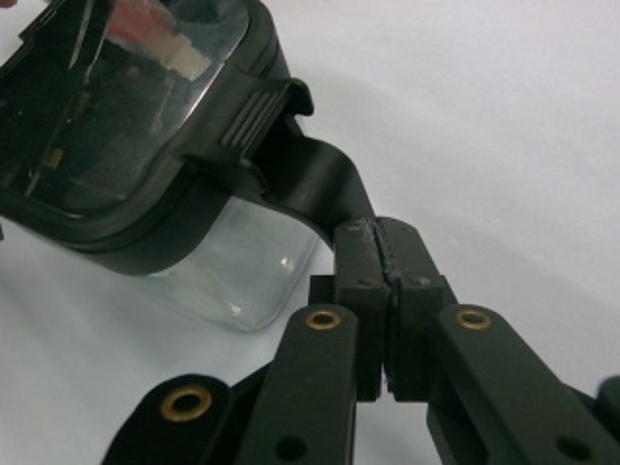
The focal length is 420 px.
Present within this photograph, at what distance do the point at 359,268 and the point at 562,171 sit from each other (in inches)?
4.70

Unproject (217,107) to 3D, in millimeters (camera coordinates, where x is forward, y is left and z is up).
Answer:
(102, 22, 30)

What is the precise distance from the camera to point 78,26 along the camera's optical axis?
12.5cm

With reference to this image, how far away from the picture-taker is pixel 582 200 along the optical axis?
5.85 inches

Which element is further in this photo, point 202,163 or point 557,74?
point 557,74

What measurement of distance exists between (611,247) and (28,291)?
240mm

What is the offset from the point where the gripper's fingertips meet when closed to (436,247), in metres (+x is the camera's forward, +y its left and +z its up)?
(0.044, -0.031, 0.001)

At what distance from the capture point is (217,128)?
0.097 m

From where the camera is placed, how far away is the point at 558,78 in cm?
17.5

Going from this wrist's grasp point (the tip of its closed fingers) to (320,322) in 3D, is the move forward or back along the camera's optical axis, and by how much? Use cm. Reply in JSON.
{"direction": "back", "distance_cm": 4.1}

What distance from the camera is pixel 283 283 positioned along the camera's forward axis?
0.163 meters

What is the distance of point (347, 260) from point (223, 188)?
3.1 cm

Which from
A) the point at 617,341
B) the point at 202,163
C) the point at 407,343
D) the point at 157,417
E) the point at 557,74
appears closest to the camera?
the point at 157,417

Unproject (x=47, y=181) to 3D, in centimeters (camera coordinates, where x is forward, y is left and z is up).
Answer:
(10.4, 6.2, 1.2)

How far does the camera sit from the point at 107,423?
0.159m

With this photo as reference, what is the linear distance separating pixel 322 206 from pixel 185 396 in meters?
0.050

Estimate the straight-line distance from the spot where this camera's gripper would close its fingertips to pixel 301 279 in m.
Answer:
0.058

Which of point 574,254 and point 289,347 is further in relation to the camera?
point 574,254

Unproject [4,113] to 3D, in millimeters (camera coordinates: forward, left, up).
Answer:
(117, 81, 32)

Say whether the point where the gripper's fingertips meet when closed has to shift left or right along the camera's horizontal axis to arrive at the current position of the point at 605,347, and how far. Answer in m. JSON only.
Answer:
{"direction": "right", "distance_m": 0.076}

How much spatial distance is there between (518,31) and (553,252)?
0.378ft

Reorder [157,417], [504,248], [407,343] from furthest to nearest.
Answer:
[504,248] > [407,343] > [157,417]

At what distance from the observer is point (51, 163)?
0.350 feet

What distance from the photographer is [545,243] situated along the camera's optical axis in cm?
14.5

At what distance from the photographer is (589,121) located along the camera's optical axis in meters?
0.162
